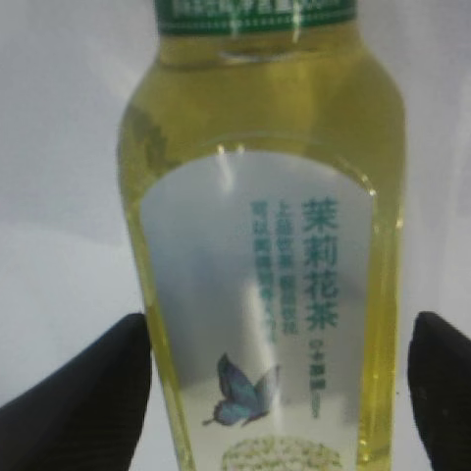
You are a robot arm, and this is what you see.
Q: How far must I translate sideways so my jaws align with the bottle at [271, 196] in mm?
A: left 2
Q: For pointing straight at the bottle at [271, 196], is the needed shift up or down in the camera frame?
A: up
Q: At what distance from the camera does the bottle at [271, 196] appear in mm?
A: 83
